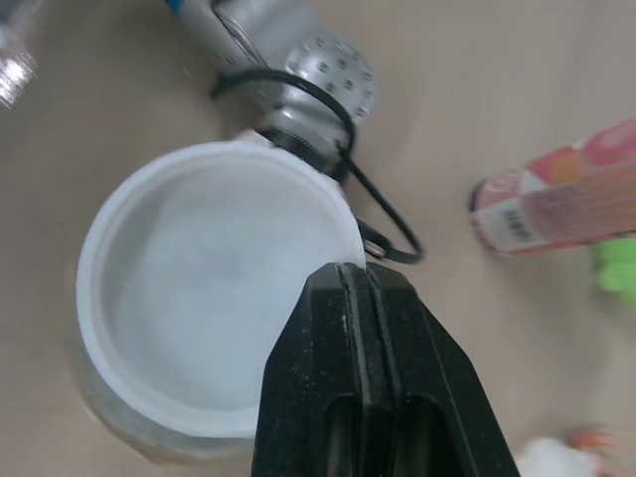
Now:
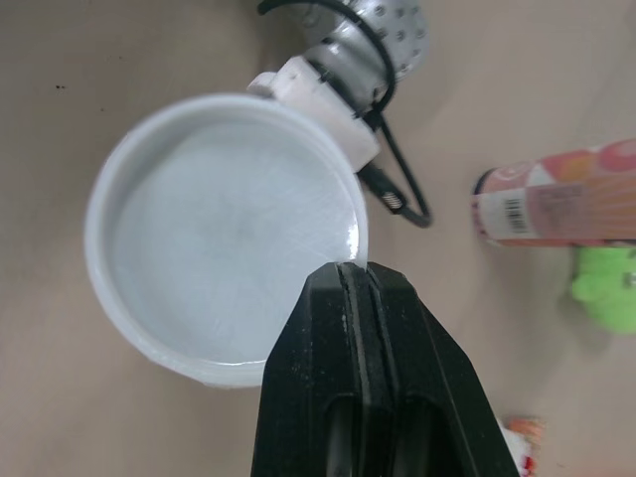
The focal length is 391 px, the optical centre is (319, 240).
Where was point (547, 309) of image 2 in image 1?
[579, 308]
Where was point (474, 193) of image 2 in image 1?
[470, 210]
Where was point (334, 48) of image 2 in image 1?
[286, 111]
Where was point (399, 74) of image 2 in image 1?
[357, 118]
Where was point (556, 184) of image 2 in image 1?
[550, 188]
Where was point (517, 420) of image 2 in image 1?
[582, 434]
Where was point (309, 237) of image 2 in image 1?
hidden
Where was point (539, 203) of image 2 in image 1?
[538, 209]
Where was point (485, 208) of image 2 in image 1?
[485, 223]
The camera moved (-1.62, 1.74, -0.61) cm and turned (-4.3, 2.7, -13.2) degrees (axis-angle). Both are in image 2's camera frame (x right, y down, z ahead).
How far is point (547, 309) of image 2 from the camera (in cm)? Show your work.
Match in image 1: (579, 308)
Lens distortion: small
With the camera's turn undone = (579, 308) rotated by (4.3, -2.7, 13.2) degrees = (532, 330)
Parallax in y = 330 - 309 = 21 px
Pixels from centre = 330 - 240 = 90 px
Depth = (focal length * move down - pixels from centre * move ahead) / parallax = (391 * 1.74 - 90 * (-0.61)) / 21 = (680.34 - (-54.9)) / 21 = 735.24 / 21 = 35.0 cm
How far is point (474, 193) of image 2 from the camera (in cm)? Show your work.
Match in image 1: (470, 210)
Lens distortion: small
With the camera's turn undone = (470, 210) rotated by (4.3, -2.7, 13.2) degrees = (456, 214)
Parallax in y = 214 - 193 = 21 px
Pixels from centre = 214 - 240 = -26 px
Depth = (focal length * move down - pixels from centre * move ahead) / parallax = (391 * 1.74 - (-26) * (-0.61)) / 21 = (680.34 - 15.86) / 21 = 664.48 / 21 = 31.6 cm
